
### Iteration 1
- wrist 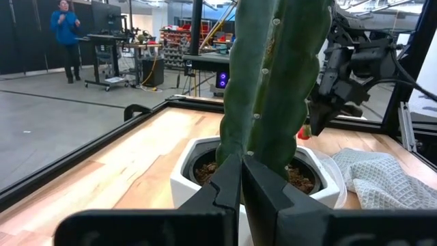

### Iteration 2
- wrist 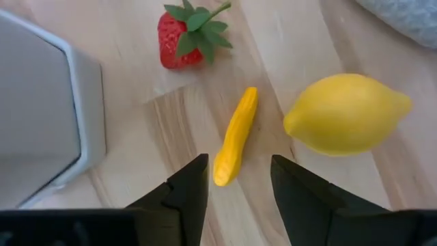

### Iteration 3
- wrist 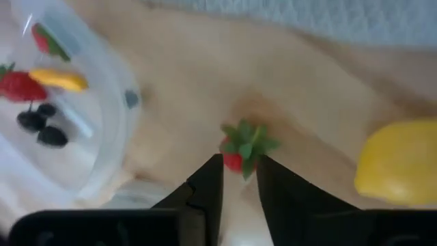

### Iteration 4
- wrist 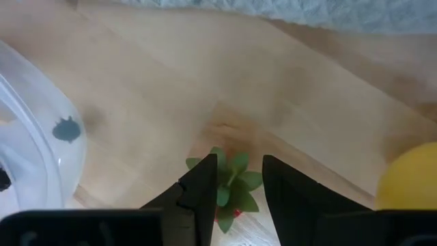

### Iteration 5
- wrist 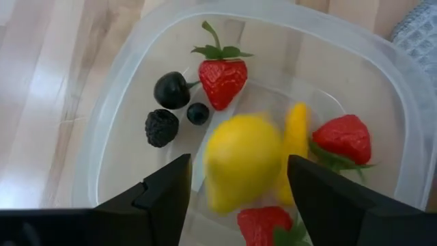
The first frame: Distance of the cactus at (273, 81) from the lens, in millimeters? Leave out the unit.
148
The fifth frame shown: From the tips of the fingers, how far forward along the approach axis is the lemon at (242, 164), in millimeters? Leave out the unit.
7
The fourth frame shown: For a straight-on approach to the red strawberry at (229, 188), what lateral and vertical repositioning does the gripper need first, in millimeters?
left 5, then down 14
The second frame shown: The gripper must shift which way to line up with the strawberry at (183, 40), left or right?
left
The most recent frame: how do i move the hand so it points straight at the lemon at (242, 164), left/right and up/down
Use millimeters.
right 2, then down 4
